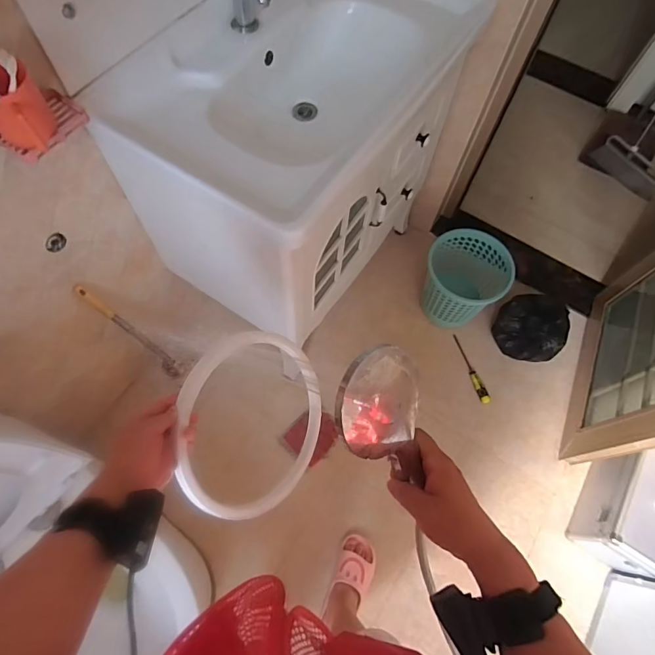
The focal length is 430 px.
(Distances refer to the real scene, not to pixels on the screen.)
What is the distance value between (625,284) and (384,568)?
49.53 inches

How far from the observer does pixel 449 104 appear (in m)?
1.218

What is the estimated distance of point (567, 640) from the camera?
35.9 cm

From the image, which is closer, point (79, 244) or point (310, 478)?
point (79, 244)

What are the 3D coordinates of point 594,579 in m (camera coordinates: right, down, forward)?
(0.788, 0.744, 1.271)

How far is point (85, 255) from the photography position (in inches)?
38.04

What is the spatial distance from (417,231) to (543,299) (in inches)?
21.95

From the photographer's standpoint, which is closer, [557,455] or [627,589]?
[627,589]

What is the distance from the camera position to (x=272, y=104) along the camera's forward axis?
101.6 centimetres

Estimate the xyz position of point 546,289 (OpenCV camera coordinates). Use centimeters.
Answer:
(89.9, -15.8, 177.2)

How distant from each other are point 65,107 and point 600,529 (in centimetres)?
157.2

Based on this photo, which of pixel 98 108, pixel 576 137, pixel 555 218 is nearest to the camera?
pixel 98 108

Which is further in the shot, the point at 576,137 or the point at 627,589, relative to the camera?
the point at 576,137

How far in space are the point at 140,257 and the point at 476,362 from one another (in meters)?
1.132

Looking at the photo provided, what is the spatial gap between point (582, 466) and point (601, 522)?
0.793 ft

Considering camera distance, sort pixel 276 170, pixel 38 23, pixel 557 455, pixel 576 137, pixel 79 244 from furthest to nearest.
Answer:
pixel 576 137 > pixel 557 455 > pixel 276 170 > pixel 79 244 > pixel 38 23

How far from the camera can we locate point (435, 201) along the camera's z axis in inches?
61.93

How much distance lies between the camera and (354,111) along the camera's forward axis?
1.049 meters

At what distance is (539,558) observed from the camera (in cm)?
133.0

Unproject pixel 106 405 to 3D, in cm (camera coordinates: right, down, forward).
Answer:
(-67.9, 23.9, 132.6)

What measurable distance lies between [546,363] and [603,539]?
0.568m

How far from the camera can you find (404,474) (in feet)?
1.460

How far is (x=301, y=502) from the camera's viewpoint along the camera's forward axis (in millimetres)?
1325
